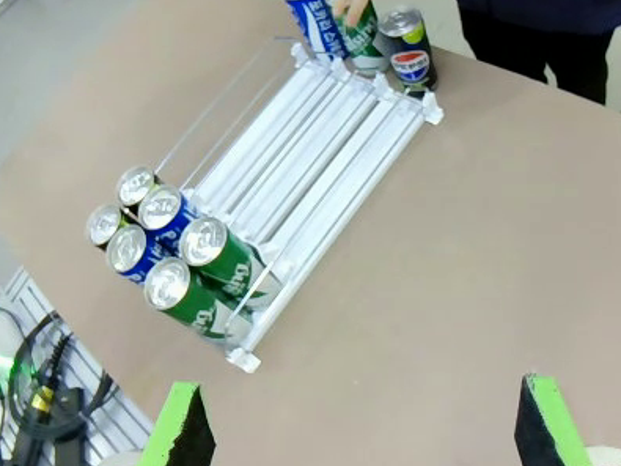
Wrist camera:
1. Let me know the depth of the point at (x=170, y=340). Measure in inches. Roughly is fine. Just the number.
27
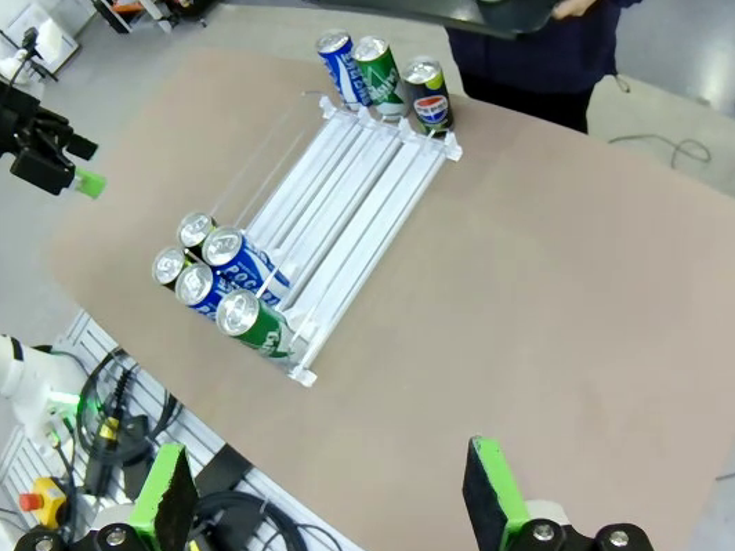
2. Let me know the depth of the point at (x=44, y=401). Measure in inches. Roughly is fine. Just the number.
32
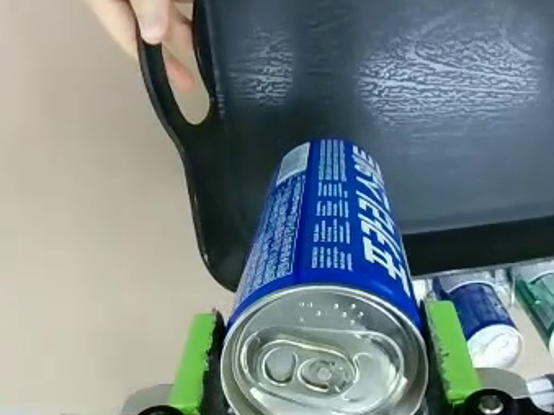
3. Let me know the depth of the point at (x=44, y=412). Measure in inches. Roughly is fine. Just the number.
26
